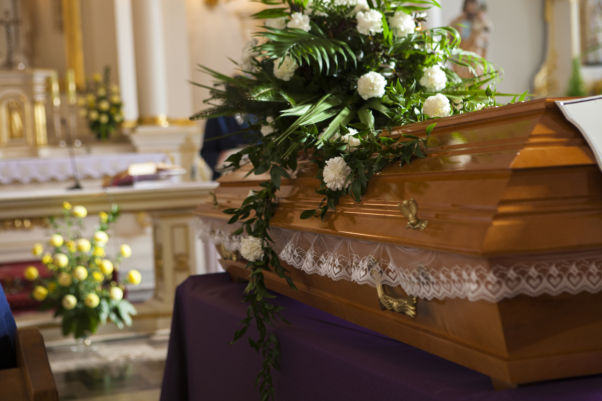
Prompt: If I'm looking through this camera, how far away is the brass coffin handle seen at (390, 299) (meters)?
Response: 2.120 m.

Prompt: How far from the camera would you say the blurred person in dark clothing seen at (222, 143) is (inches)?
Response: 177.5 in.

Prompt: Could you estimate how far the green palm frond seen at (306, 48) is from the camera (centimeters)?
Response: 239.1 cm.

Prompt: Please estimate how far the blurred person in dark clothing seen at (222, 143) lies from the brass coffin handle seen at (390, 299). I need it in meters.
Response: 2.525 m.

